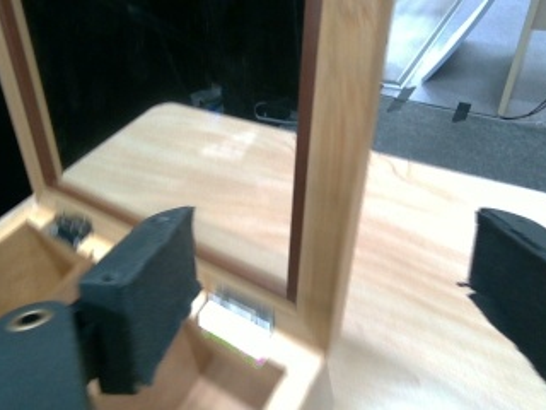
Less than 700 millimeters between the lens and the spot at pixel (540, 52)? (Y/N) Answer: N.
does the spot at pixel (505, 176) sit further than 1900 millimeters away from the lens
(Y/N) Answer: N.
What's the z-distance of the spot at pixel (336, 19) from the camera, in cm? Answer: 11.5 centimeters.
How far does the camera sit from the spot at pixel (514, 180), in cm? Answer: 114.9 centimeters.
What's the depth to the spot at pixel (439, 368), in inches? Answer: 8.3 inches.
